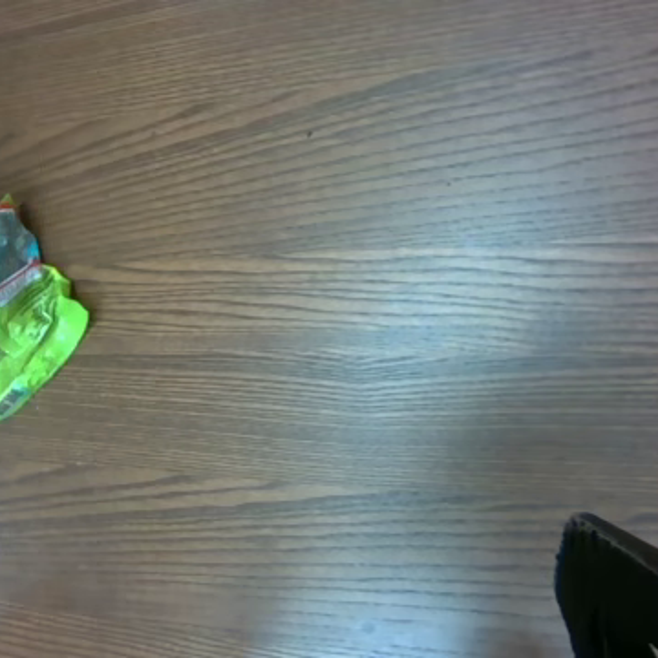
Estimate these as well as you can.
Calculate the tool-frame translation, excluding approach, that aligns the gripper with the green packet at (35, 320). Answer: 182 millimetres left, then 116 millimetres down
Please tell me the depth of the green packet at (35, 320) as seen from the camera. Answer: 460 millimetres
